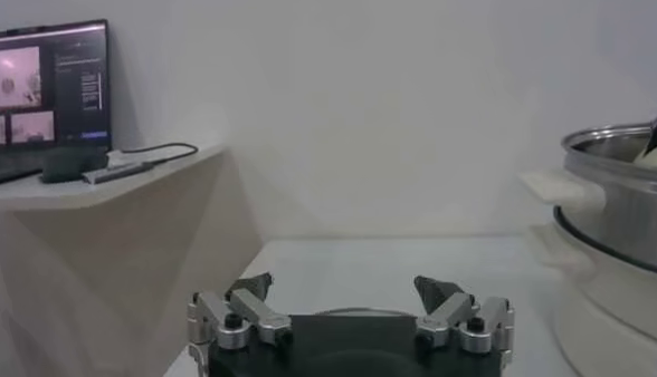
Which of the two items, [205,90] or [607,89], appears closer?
[607,89]

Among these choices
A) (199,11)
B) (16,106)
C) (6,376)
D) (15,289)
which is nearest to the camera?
(199,11)

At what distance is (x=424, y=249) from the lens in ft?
2.061

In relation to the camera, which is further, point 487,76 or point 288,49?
point 288,49

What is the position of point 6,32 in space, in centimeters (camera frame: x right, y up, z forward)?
(-66.4, 32.0, 76.1)

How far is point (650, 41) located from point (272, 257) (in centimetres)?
69.2

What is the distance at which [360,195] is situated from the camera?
692 mm

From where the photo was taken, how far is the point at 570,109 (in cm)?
59.8

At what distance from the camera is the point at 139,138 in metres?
0.761

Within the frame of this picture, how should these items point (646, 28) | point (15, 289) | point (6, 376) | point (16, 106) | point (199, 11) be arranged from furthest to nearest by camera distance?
1. point (6, 376)
2. point (15, 289)
3. point (16, 106)
4. point (199, 11)
5. point (646, 28)

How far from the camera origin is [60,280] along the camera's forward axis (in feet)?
2.911

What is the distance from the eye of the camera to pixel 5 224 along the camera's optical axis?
88.7 cm

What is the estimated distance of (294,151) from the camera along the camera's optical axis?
2.299 feet

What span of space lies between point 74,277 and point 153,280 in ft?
0.721

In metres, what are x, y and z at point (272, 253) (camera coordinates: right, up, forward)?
(-0.103, -0.120, 0.673)

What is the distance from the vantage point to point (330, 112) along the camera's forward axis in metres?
0.673

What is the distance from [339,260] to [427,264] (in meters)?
0.143

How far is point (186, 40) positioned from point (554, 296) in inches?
29.04

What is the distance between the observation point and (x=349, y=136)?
675mm

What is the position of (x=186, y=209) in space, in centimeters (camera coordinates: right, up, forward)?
(-30.0, -4.4, 77.4)

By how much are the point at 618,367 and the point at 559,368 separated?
0.234ft

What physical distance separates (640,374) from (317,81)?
22.62 inches

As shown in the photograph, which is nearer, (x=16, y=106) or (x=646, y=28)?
(x=646, y=28)
